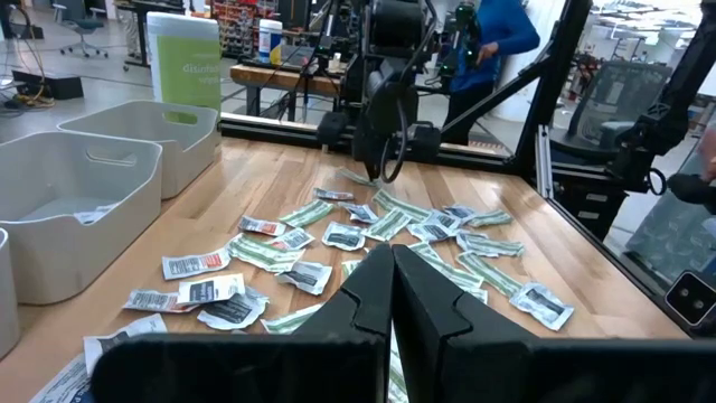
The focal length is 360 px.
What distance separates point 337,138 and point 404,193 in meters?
0.17

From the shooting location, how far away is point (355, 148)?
0.51 meters

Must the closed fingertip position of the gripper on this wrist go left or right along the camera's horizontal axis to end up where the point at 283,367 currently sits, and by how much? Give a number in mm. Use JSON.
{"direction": "left", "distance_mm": 17}

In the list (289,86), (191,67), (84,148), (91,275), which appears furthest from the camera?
(289,86)

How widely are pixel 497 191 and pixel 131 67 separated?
5.69 meters

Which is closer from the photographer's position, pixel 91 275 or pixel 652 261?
pixel 91 275

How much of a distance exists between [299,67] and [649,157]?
1.49 metres

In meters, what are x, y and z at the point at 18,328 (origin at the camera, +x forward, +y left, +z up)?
(0.257, 0.245, -0.089)

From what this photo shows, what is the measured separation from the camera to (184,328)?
28.9 centimetres

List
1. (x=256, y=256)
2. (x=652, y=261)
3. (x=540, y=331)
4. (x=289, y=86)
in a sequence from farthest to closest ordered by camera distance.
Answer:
(x=652, y=261) > (x=289, y=86) > (x=256, y=256) > (x=540, y=331)

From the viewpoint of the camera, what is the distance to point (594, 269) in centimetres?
46.4

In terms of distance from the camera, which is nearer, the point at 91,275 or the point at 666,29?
the point at 91,275

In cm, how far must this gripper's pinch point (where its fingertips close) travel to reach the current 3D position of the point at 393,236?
35.8

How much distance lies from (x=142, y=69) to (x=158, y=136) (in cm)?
525.8

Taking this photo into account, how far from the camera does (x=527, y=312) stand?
365 mm

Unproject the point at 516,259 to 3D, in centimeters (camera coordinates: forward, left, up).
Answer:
(46.0, -19.9, -6.9)

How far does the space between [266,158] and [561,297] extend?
505 mm

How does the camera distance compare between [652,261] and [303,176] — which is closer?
[303,176]

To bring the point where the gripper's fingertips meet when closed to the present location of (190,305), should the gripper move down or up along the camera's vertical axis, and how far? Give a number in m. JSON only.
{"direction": "down", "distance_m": 0.066}

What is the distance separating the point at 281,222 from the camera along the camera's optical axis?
460mm

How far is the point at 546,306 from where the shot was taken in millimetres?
377

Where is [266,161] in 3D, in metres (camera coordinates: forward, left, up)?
(0.646, 0.167, 0.077)

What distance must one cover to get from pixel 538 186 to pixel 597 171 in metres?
0.20

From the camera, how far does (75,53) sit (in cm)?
500.6

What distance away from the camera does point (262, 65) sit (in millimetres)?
1770

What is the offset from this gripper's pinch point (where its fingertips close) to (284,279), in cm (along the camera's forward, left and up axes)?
(24.8, 8.5, -5.4)

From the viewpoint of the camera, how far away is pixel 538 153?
70.7 centimetres
